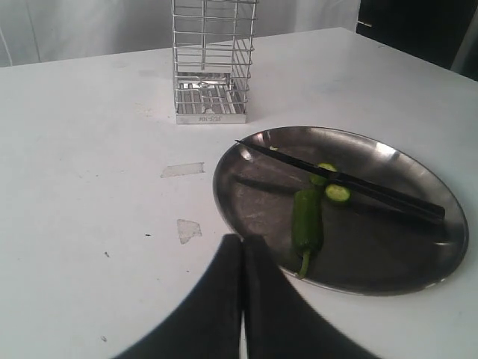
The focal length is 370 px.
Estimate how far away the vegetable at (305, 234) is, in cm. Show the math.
Physical span ≈ 2.8 cm
Opposite edges: (291, 234), (323, 234)
Span in pixels = 323 − 291 = 32 px
Distance from the camera = focal length × physical span ÷ span in pixels = 370 × 2.8 ÷ 32 = 32.4 cm
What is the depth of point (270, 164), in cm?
43.9
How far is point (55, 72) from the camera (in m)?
0.618
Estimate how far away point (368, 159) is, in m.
0.462
